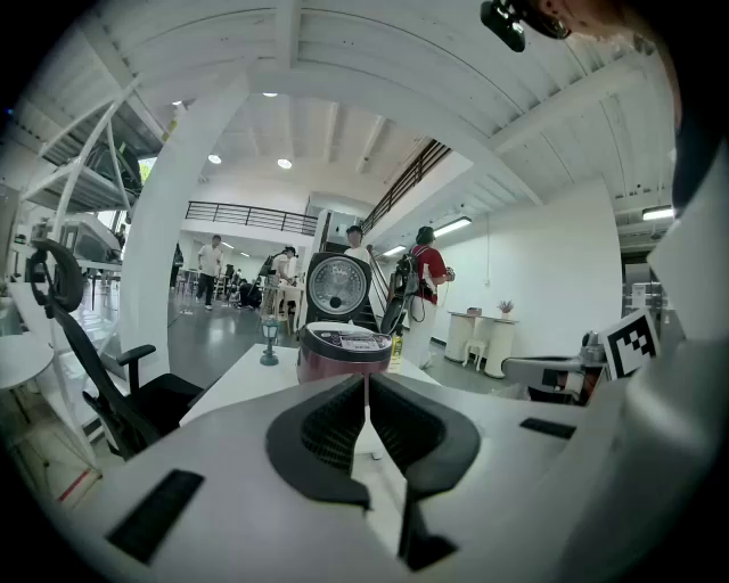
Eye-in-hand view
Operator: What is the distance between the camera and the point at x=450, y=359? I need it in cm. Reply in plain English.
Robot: The point at x=450, y=359 has a depth from the camera of 241.8 centimeters.
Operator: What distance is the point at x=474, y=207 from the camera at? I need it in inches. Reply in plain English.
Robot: Measured from the camera, the point at x=474, y=207 is 98.5 inches away.
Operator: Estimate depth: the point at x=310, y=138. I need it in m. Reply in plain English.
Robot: In this image, the depth of the point at x=310, y=138 is roughly 4.157 meters.
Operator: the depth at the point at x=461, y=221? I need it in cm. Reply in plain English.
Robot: Measured from the camera, the point at x=461, y=221 is 247.1 centimeters away.
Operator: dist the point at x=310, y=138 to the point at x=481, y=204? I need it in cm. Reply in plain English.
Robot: The point at x=310, y=138 and the point at x=481, y=204 are 520.5 centimeters apart.
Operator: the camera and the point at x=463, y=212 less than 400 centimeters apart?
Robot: yes
